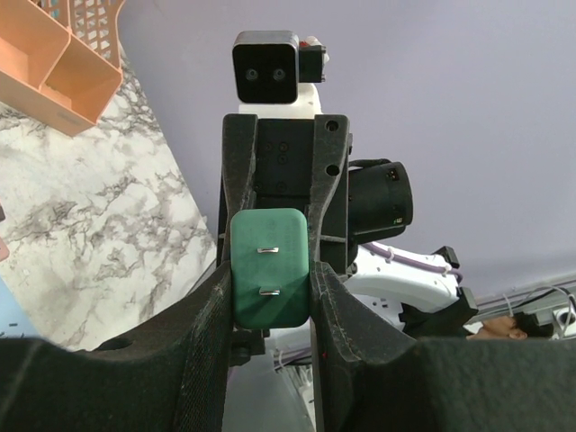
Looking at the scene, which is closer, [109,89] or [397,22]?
[109,89]

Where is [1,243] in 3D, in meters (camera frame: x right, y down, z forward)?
(-0.226, 0.022, 0.306)

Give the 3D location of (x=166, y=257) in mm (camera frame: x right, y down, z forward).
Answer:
(-198, 68, 634)

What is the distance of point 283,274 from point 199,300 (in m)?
0.04

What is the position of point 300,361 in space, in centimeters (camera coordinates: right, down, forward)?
(2.8, 33.1, 88.2)

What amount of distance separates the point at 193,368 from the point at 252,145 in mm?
176

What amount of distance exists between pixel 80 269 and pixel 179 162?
0.39m

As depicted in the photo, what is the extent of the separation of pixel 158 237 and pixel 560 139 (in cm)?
71.7

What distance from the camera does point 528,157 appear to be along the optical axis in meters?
0.70

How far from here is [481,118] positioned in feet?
2.28

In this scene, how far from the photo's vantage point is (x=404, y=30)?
0.67 metres

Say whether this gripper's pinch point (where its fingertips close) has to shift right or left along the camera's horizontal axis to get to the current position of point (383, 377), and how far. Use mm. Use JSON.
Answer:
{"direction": "right", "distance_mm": 17}

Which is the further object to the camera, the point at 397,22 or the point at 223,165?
the point at 397,22

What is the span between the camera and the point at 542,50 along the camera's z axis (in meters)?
0.65

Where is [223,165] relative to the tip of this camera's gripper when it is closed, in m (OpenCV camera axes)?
(-0.032, -0.050, 0.081)

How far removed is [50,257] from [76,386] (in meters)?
0.46

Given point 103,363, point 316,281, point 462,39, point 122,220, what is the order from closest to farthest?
point 103,363 < point 316,281 < point 122,220 < point 462,39

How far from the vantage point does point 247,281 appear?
0.13 m

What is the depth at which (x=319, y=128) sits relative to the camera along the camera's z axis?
0.773ft

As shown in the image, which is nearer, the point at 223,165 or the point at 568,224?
the point at 223,165

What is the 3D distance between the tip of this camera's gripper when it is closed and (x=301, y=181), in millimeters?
106

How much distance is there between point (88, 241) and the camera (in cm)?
49.1

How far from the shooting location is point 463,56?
2.193 feet

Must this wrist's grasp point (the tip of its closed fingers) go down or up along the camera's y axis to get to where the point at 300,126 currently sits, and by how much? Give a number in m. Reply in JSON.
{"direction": "up", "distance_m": 0.077}

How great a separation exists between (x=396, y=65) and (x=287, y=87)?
0.51 meters

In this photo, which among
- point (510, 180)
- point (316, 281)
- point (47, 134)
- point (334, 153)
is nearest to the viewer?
point (316, 281)

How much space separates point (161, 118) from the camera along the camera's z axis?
79.1 cm
